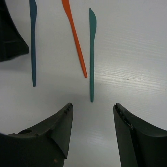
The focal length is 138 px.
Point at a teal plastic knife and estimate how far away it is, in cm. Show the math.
Location: (91, 52)
Edge pixels: (92, 10), (92, 102)
Apparent size = 102 − 10 = 92 px
Actual size ≈ 18.3 cm
Depth = focal length × actual size / apparent size = 138 × 18.3 / 92 = 27.4 cm
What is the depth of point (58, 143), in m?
0.086
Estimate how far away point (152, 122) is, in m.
0.275
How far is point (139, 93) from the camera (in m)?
0.274
